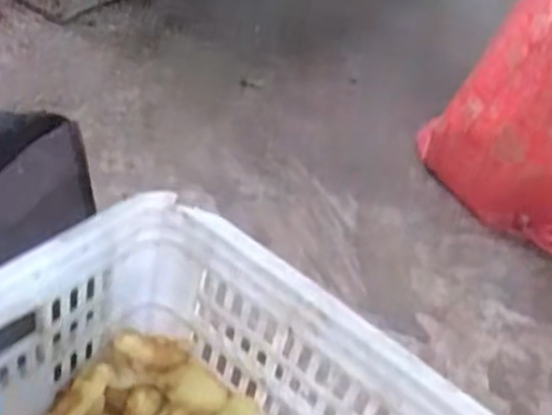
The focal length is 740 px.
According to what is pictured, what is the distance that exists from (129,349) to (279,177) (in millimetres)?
488

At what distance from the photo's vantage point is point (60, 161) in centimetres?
53.3

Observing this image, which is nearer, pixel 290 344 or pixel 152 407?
pixel 290 344

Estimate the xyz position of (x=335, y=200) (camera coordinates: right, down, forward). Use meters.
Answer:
(0.077, -0.009, 1.019)

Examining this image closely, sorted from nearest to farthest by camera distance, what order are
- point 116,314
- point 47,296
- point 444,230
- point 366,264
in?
1. point 47,296
2. point 116,314
3. point 366,264
4. point 444,230

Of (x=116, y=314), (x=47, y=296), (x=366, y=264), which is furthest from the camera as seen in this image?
(x=366, y=264)

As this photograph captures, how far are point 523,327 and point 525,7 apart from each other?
40.1 centimetres

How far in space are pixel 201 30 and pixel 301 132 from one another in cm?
29.7

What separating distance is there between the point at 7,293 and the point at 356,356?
238 mm

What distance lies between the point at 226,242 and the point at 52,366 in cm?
16.9

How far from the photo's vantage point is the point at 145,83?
3.709 ft

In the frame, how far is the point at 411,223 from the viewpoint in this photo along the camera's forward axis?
1.037m

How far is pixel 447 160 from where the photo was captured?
1069 millimetres

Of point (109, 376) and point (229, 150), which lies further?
point (229, 150)

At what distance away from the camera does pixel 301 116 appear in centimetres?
111.9

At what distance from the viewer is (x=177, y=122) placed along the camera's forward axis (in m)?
1.084

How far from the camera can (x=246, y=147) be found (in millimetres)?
1074

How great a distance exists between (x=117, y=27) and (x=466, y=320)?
73.4 centimetres

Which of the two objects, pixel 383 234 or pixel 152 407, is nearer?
pixel 152 407

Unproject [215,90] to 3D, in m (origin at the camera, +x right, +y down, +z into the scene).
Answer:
(-0.098, -0.181, 1.152)

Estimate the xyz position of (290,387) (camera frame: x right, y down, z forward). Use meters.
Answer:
(0.010, 0.139, 0.579)

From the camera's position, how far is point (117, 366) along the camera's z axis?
0.605 meters

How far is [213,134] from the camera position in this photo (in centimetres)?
108.4
